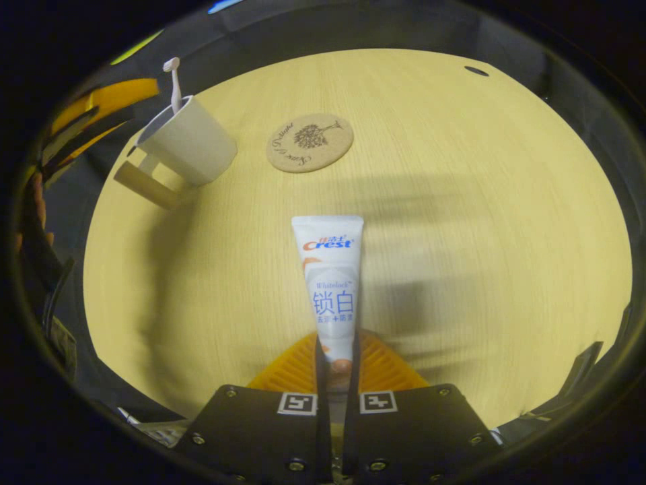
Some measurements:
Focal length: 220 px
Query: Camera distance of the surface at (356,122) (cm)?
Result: around 21.2 cm
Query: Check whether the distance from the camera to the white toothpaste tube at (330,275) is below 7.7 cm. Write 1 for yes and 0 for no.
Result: 0
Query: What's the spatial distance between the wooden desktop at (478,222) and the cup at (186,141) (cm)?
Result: around 28.0 cm
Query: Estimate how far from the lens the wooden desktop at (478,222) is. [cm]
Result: around 15.5 cm
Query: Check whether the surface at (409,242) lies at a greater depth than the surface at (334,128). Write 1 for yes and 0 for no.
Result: 0
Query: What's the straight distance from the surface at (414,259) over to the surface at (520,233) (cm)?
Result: around 11.3 cm
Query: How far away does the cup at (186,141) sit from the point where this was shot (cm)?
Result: around 16.6 cm
